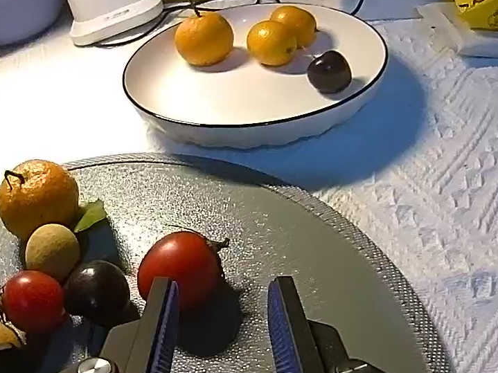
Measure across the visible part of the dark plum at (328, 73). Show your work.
Actual size: about 2.7 cm
Opposite edges: (310, 83), (349, 64)
Apparent size = sqrt((349 - 310)^2 + (83 - 64)^2) = 43 px
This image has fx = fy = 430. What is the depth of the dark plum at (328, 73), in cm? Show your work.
Depth = focal length * actual size / apparent size = 430 * 2.7 / 43 = 27.0 cm
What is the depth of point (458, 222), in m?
0.180
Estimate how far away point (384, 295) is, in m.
0.158
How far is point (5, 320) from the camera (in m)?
0.158
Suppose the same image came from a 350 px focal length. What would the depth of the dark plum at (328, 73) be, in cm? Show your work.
Depth = focal length * actual size / apparent size = 350 * 2.7 / 43 = 22.0 cm
